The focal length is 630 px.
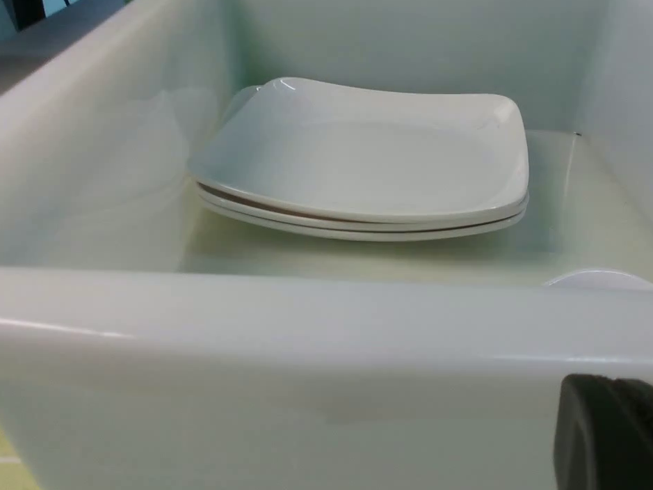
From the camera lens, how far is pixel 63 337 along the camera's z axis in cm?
14.7

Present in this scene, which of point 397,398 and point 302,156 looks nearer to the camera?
point 397,398

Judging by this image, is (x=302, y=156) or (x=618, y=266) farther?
(x=302, y=156)

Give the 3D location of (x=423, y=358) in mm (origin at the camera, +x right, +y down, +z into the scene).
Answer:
(21, 25, 138)

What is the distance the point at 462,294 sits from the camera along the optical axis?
15.4 cm

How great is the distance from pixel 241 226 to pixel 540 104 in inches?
13.18

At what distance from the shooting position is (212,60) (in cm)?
51.9

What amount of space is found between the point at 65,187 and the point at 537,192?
361 mm

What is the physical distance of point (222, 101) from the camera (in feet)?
1.762

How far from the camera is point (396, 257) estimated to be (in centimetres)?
41.7

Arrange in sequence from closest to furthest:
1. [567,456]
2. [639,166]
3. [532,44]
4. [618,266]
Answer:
[567,456], [618,266], [639,166], [532,44]

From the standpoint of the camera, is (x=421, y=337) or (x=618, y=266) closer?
(x=421, y=337)

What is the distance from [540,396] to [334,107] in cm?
47.3

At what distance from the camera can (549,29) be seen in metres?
0.566

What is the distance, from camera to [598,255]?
428mm

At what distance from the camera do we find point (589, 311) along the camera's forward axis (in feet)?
0.487

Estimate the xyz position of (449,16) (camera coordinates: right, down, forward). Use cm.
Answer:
(11.1, -20.6, 56.5)

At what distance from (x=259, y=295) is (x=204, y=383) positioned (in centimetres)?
2.4

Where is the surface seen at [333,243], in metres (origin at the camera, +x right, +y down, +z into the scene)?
(0.005, -0.001, 0.426)

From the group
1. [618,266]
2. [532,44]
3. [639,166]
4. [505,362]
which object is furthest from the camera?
[532,44]

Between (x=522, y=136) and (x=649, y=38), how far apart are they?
130 millimetres

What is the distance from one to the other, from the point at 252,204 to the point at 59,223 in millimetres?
137

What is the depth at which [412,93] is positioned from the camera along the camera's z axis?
59.1cm
